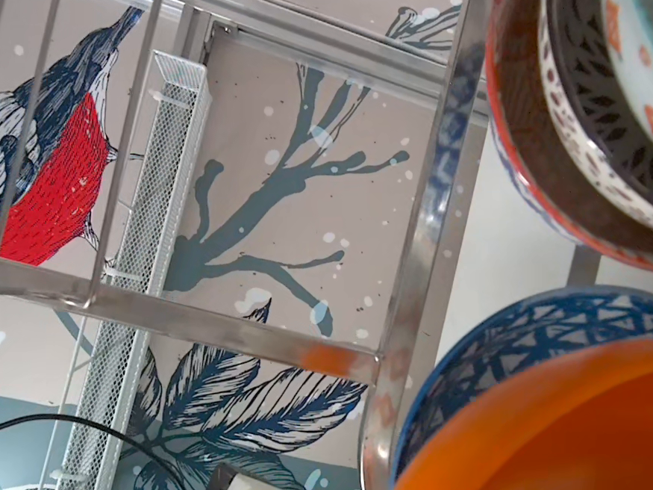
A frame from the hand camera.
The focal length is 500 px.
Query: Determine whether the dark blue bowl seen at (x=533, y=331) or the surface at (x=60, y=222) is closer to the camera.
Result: the dark blue bowl seen at (x=533, y=331)
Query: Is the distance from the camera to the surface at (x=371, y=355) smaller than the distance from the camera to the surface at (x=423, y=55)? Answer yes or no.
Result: yes
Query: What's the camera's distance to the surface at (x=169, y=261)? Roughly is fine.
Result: 22 inches or so.
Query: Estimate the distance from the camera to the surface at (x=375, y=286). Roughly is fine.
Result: 25 inches.
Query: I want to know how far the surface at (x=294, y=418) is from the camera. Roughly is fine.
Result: Somewhere near 24 inches.
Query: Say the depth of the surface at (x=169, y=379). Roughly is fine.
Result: That's 23 inches.
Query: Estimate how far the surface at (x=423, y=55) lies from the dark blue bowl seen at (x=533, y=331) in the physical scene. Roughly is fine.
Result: Estimated: 21 inches.
